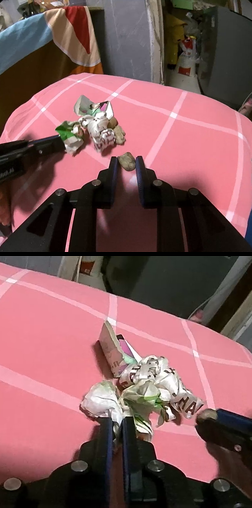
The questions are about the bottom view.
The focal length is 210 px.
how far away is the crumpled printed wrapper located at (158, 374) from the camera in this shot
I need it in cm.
The crumpled printed wrapper located at (158, 374) lies at roughly 14.6 cm from the camera.
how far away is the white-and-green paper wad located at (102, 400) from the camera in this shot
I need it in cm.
The white-and-green paper wad located at (102, 400) lies at roughly 12.6 cm from the camera.
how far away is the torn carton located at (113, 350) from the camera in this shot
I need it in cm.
The torn carton located at (113, 350) lies at roughly 15.1 cm from the camera.
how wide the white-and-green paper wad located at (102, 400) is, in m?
To fit around the white-and-green paper wad located at (102, 400), the fingers should spread 0.023 m.
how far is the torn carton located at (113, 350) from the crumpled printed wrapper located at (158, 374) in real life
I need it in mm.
The crumpled printed wrapper located at (158, 374) and the torn carton located at (113, 350) sit about 36 mm from each other.
